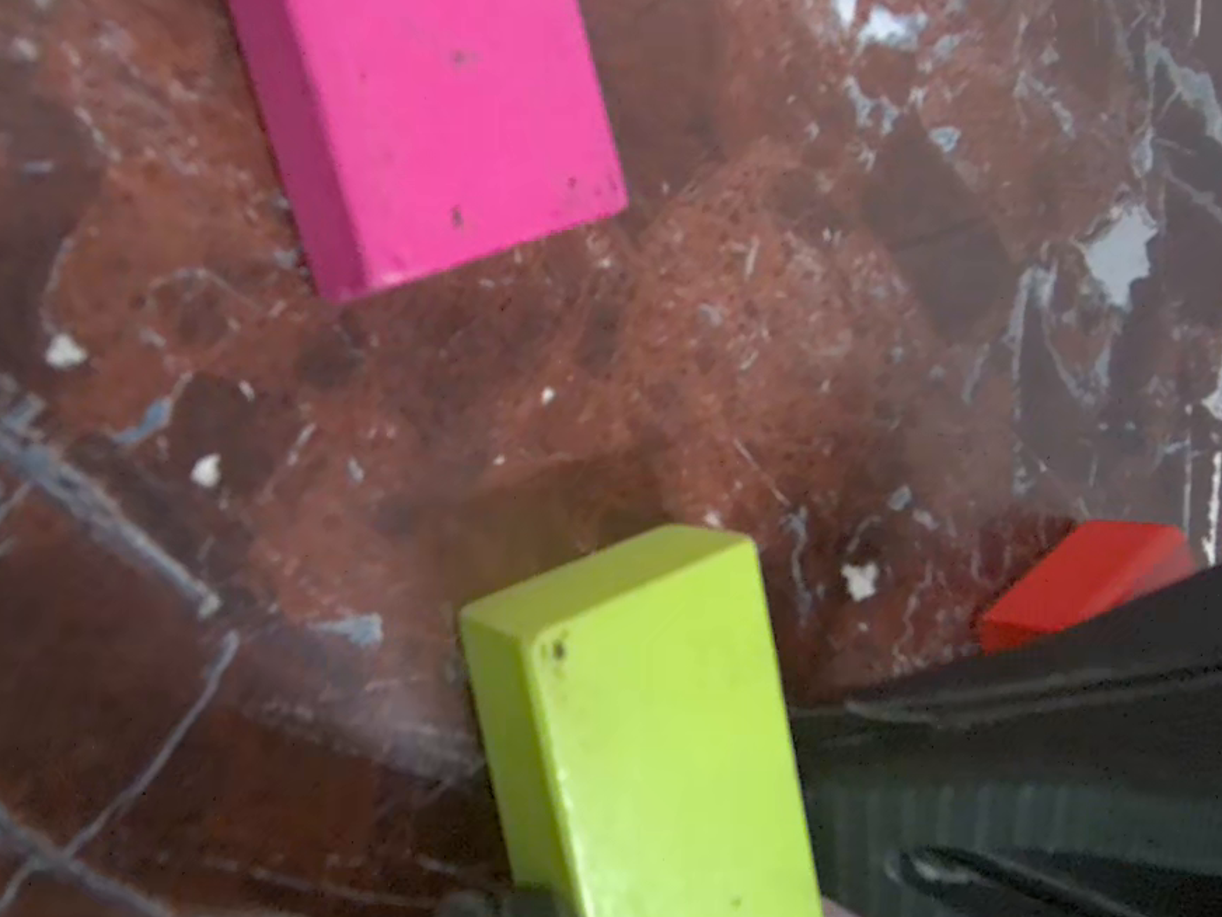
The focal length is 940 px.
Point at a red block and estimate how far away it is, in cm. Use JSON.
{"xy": [1117, 558], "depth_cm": 13.8}
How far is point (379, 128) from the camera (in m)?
0.079
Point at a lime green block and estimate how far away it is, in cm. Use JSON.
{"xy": [622, 658], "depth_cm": 9.0}
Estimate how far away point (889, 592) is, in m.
0.130
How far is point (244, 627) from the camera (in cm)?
8.8
